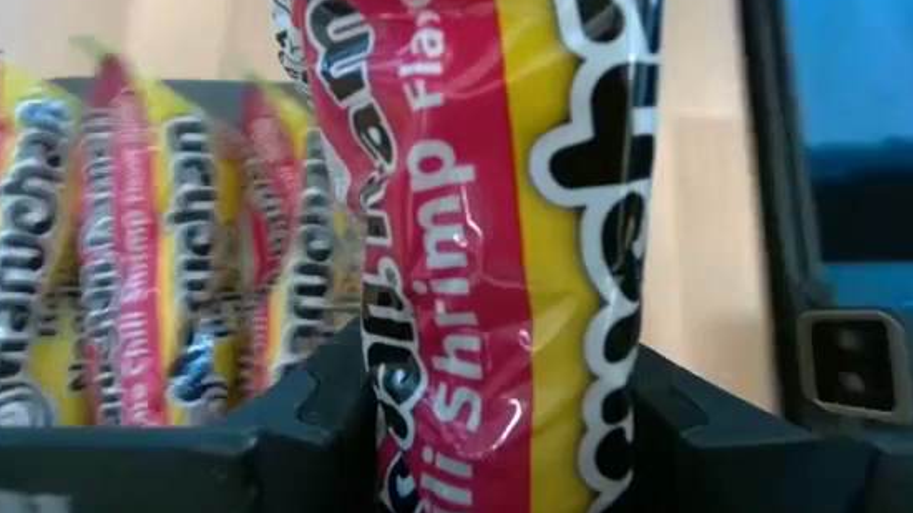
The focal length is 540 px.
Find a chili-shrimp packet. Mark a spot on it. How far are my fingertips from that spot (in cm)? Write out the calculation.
Where the fingertips would meet: pixel (467, 318), depth ≈ 11.0 cm
Chili-shrimp packet: pixel (160, 188), depth ≈ 14.3 cm
Forward = object depth - fingertip depth = 14.3 - 11.0 = 3.3 cm
Right of the fingertips ≈ -7.9 cm
Down from the fingertips ≈ -2.9 cm
Distance = √(forward² + right² + down²) = √(3.3² + (-7.9)² + (-2.9)²) = 9.0 cm
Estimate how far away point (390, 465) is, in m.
0.067
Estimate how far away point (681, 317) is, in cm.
26.6
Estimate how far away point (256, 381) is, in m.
0.141
